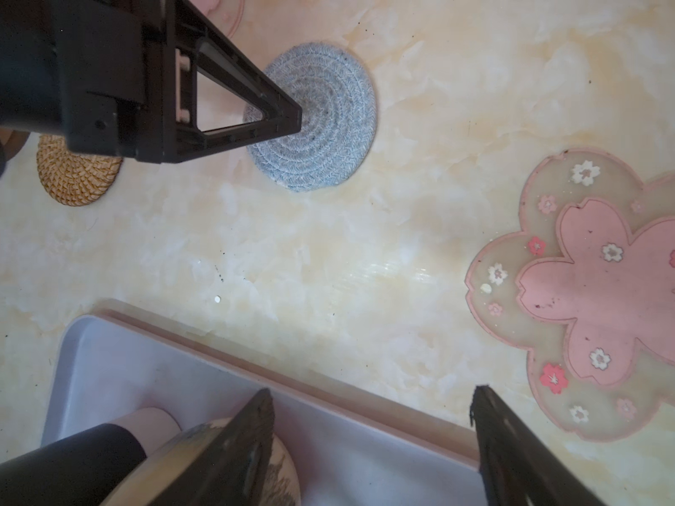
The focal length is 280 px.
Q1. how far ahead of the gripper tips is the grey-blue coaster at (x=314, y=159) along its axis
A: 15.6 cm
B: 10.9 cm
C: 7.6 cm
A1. A

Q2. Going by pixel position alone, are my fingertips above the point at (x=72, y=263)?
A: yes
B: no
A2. B

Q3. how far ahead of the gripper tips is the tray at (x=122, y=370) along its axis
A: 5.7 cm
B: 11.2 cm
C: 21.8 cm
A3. B

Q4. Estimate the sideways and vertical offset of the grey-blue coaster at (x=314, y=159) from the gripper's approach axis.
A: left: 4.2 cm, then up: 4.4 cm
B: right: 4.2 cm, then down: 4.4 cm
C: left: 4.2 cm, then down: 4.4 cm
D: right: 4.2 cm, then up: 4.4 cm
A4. A

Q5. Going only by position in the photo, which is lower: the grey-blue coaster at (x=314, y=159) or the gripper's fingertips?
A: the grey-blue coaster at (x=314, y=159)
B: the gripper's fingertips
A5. B

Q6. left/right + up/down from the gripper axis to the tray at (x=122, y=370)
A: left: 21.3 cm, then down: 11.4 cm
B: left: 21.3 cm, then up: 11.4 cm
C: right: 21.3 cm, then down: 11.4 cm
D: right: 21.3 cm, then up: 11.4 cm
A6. A

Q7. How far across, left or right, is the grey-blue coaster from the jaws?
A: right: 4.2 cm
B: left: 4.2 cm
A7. B

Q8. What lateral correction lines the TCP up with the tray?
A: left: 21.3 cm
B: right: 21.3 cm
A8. A

